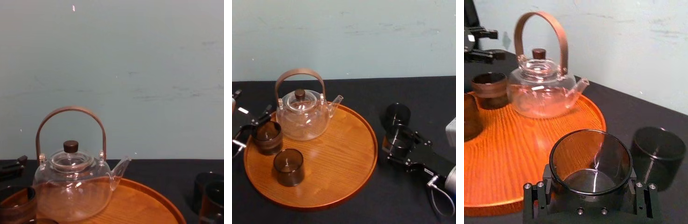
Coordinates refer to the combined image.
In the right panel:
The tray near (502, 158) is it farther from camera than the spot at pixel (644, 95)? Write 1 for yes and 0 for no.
0
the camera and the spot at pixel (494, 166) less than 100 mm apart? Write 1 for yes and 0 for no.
0
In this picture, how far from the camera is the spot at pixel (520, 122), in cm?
Its depth is about 35.4 cm.
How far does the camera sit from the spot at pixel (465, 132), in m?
Depth: 0.297 m.
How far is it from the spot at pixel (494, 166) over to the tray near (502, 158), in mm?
About 16 mm.
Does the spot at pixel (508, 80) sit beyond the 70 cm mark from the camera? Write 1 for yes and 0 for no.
0
